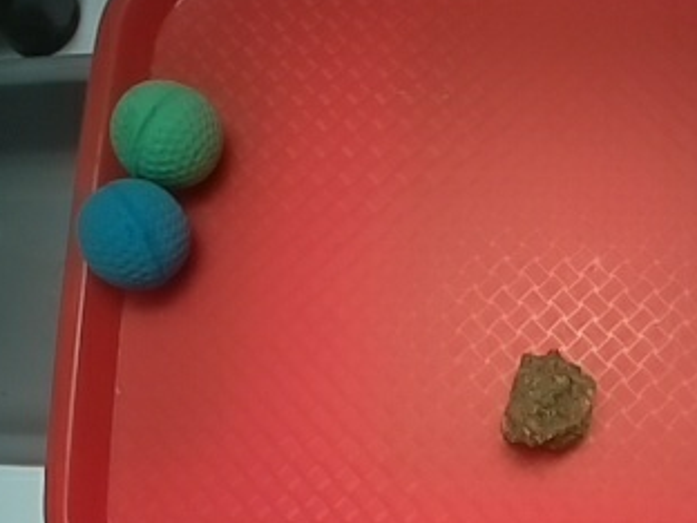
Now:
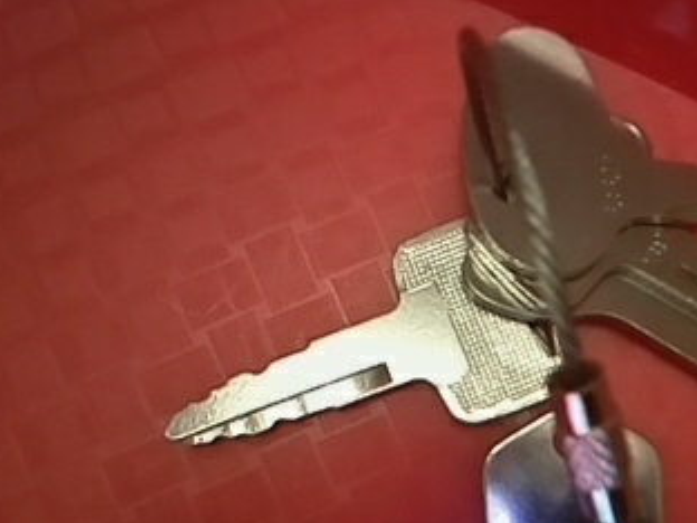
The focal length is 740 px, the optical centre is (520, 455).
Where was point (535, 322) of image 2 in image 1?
out of view
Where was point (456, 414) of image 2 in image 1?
out of view
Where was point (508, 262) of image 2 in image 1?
out of view
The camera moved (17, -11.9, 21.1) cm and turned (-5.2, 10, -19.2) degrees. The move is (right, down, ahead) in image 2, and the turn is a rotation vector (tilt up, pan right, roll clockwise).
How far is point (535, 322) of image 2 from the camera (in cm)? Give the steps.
Match in image 1: out of view, so can't triangulate
Depth ~ 9.8 cm
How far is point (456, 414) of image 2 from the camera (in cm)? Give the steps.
Match in image 1: out of view, so can't triangulate
Depth ~ 9.9 cm
